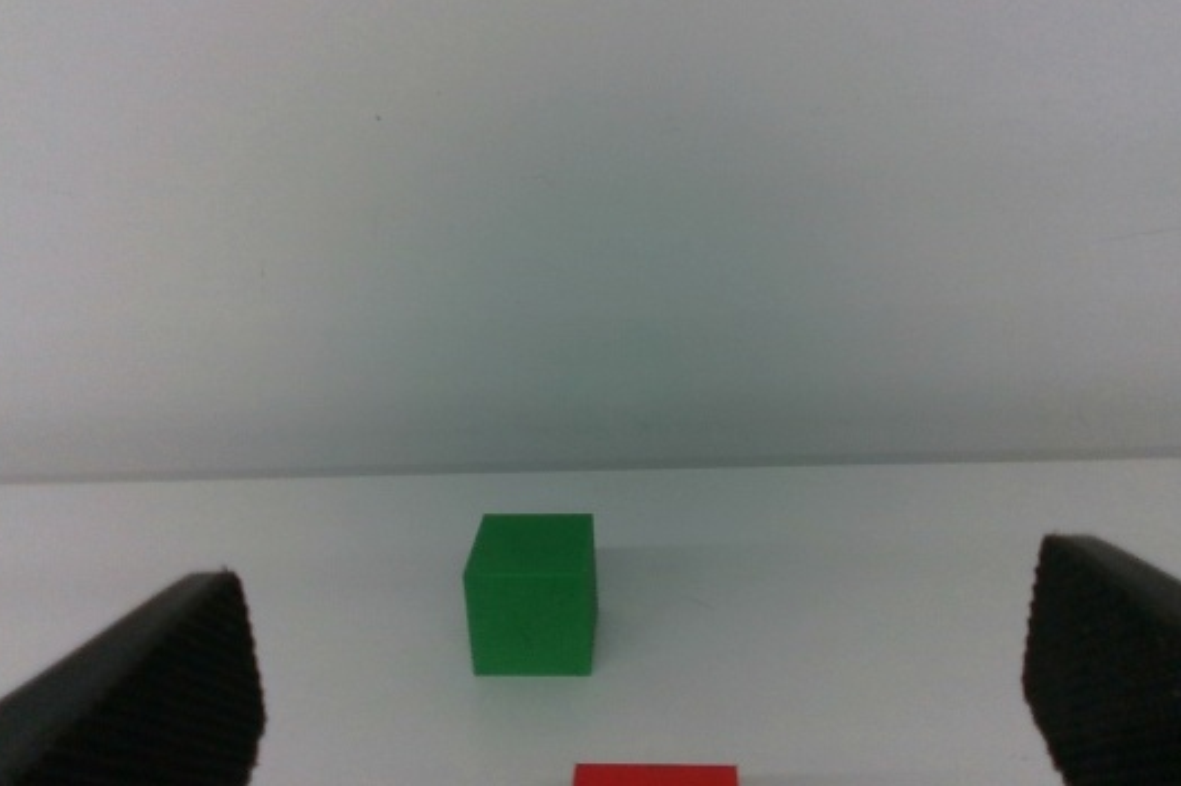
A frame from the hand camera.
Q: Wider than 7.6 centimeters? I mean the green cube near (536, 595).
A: No
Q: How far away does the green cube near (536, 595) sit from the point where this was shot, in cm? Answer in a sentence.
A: Looking through the camera, the green cube near (536, 595) is about 41.4 centimeters away.
